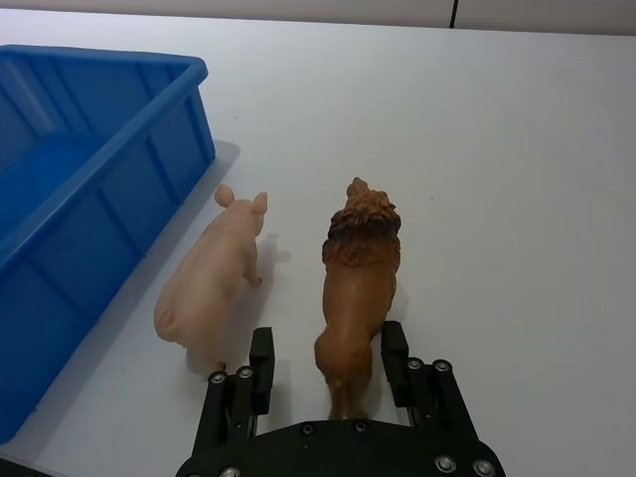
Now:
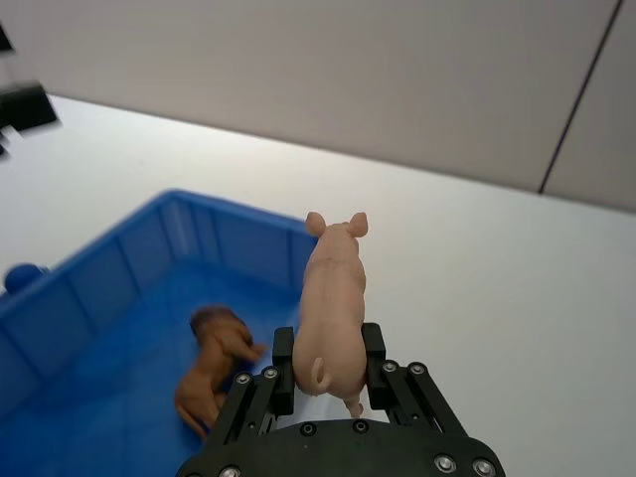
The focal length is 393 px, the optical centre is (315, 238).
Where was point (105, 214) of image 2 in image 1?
out of view
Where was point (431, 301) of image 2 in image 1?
[323, 135]
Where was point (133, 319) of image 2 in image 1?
out of view
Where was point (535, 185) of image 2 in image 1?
[444, 21]
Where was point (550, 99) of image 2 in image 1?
out of view
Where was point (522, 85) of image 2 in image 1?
out of view
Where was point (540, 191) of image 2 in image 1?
[450, 26]
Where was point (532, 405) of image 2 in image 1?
[419, 208]
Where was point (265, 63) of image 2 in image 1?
out of view
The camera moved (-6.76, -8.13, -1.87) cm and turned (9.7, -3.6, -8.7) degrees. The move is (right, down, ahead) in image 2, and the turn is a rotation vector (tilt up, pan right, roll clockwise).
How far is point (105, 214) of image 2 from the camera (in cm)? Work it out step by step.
In image 1: out of view, so can't triangulate
Estimated depth ~ 44.4 cm
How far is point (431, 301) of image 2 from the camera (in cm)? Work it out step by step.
In image 1: (323, 135)
Lens distortion: small
Without the rotation = (323, 135) rotated by (-9.7, 3.6, 8.7) degrees = (357, 207)
Shift in y = 207 - 301 = -94 px
Pixels from centre = 207 - 238 = -31 px
Depth = (focal length * move down - pixels from centre * move ahead) / shift = (393 * (-8.13) - (-31) * (-1.87)) / (-94) = (-3195.09 - 57.97) / (-94) = -3253.06 / (-94) = 34.6 cm
